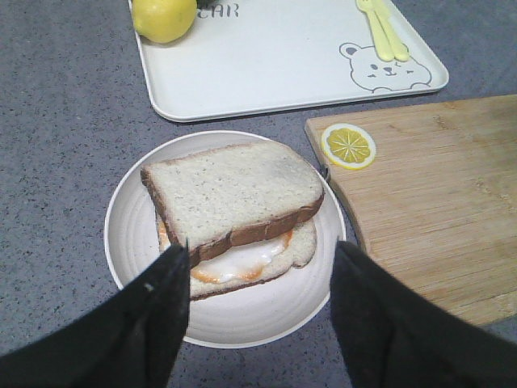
The lemon slice @ (347, 145) measures 5.8 cm across.
